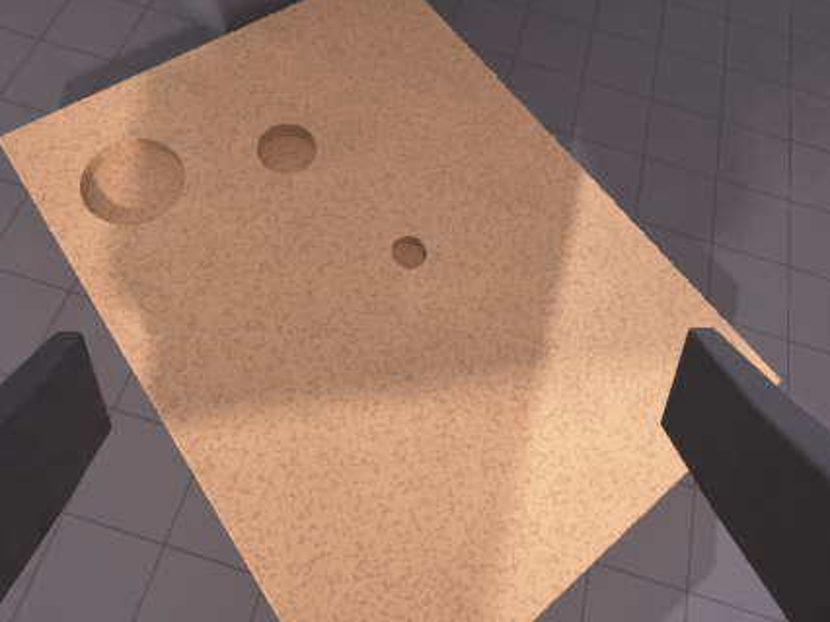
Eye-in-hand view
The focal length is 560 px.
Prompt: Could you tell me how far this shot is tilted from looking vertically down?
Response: 20°

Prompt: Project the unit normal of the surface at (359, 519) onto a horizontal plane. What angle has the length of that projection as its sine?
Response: 0°

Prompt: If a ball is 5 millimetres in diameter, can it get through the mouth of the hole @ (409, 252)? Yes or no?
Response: yes

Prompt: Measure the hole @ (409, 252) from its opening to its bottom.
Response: 4 millimetres

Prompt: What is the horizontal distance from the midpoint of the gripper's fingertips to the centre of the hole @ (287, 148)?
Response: 66 millimetres

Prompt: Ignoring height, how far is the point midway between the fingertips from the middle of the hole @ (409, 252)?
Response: 36 millimetres

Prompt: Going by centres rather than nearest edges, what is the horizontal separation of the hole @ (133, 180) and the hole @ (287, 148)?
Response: 37 millimetres

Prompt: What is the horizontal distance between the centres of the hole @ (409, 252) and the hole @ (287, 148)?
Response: 40 millimetres

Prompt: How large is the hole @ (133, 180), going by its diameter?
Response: 24 millimetres

